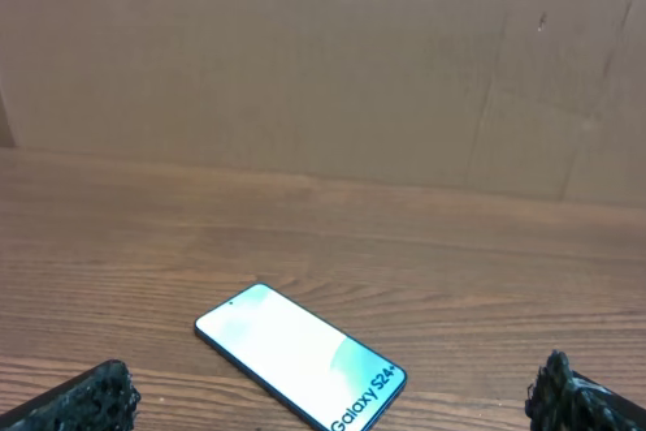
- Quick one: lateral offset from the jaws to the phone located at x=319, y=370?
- 0.016 m left
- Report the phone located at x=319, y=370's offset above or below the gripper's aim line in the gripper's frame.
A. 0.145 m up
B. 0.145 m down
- B
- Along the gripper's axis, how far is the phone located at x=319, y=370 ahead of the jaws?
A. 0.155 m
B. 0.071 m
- A
